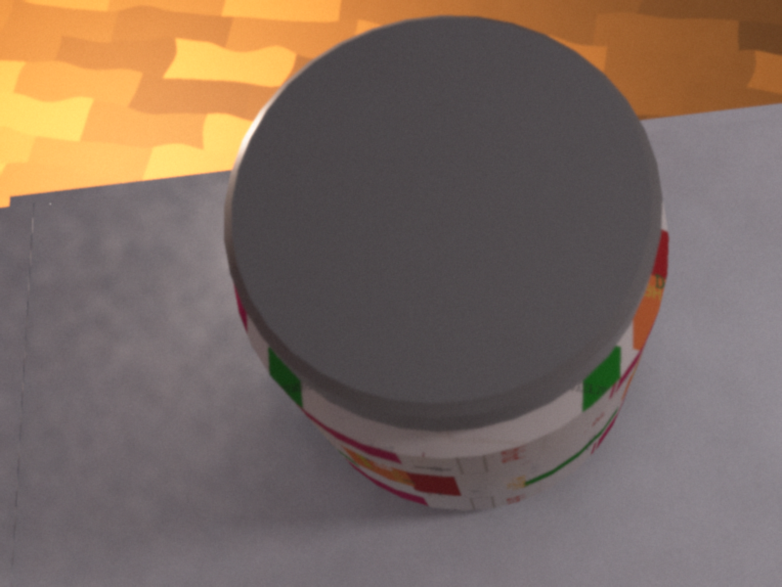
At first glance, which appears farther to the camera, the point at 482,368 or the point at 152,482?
the point at 152,482

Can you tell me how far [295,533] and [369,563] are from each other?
0.066 feet

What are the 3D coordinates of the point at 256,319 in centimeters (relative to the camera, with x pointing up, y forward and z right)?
(-0.5, 17.6, -2.3)

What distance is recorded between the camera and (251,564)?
25.6 cm

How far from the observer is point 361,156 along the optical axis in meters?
0.183

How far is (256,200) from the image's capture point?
183 millimetres

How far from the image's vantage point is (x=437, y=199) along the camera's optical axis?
17.8cm

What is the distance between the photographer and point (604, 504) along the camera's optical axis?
250 millimetres

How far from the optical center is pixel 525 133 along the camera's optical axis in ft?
0.593

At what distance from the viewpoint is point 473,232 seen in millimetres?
176

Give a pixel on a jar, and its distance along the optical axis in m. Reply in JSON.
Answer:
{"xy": [450, 254], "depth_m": 0.175}

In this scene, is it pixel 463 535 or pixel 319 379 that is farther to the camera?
pixel 463 535

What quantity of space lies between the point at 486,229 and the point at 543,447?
1.81 inches

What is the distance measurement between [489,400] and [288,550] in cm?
11.0

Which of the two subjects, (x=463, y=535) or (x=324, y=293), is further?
(x=463, y=535)

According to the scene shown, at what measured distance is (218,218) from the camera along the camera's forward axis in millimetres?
290

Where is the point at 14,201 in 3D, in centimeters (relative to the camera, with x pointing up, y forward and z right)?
(2.7, 30.0, -11.2)

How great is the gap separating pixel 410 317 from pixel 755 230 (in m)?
0.136
